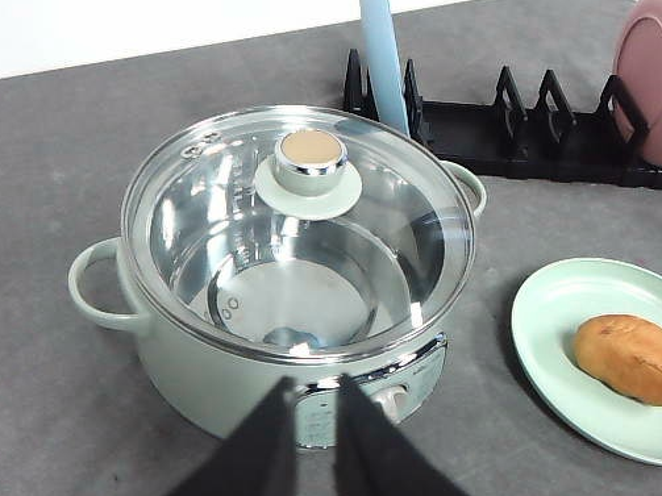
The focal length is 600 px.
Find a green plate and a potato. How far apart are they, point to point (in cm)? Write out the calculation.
Green plate: pixel (544, 326), depth ≈ 54.4 cm
Potato: pixel (636, 359), depth ≈ 47.0 cm
Difference across the image ≈ 4.7 cm
Depth difference = 54.4 − 47.0 = 7.4 cm
Straight-line distance = √(difference across the image² + depth difference²) = √(4.7² + 7.4²) = 8.8 cm
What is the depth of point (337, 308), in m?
0.497
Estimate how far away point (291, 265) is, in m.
0.524
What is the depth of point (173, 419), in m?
0.453
